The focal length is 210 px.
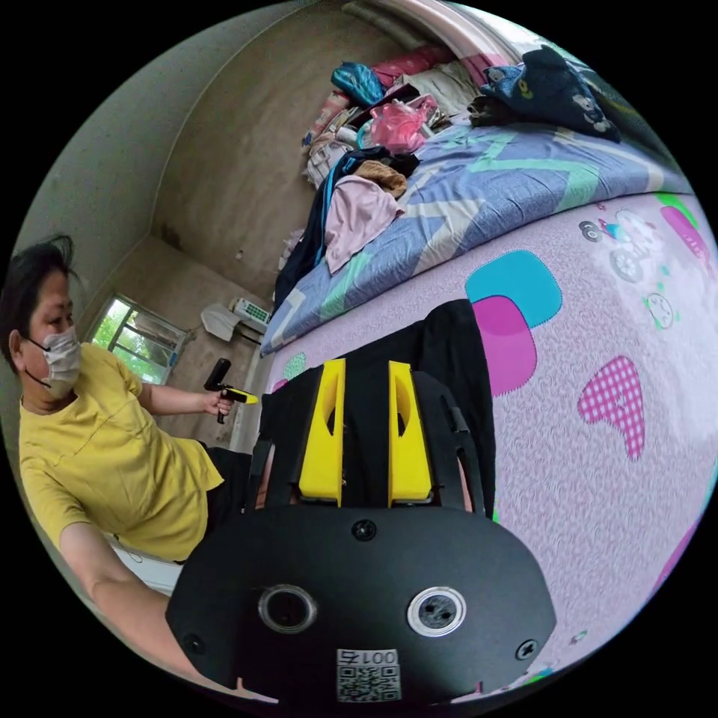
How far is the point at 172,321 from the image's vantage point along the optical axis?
2423mm

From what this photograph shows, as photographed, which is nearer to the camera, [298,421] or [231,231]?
[298,421]

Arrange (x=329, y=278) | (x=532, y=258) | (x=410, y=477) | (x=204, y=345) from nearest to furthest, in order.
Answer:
1. (x=410, y=477)
2. (x=532, y=258)
3. (x=329, y=278)
4. (x=204, y=345)

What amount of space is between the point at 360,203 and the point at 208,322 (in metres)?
2.904

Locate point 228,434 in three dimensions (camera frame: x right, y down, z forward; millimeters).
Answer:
(-1944, 985, 2656)

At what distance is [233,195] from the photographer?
5.575 ft

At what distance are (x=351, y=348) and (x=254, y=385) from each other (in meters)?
2.887

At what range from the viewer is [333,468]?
65 millimetres

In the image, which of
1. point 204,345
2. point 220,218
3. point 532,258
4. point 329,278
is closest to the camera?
point 532,258

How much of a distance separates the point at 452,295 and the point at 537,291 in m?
0.129

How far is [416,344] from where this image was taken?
302 millimetres

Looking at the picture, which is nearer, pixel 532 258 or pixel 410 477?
pixel 410 477

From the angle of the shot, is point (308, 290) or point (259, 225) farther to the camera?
point (259, 225)

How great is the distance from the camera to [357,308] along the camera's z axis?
0.462m

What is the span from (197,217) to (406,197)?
3.204 metres

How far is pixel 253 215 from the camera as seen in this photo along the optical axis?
196.0cm

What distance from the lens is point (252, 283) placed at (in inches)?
118.00

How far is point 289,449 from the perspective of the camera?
70 millimetres

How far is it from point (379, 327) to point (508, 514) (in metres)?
0.346

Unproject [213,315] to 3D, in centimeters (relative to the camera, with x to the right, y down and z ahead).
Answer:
(-208.4, -72.9, 251.3)

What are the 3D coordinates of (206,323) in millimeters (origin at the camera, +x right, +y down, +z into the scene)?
(-2140, -602, 2443)

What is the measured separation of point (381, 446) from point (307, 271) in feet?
2.007

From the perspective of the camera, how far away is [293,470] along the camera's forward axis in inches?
2.49
